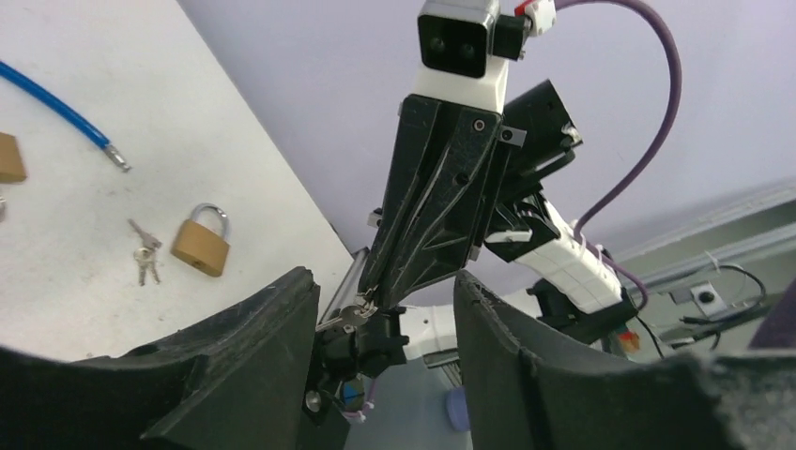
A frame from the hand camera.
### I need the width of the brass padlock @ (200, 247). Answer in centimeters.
6.5

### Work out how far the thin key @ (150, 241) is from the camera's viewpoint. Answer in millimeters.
464

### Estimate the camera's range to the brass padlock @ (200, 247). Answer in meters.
0.503

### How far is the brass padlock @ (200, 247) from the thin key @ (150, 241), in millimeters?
56

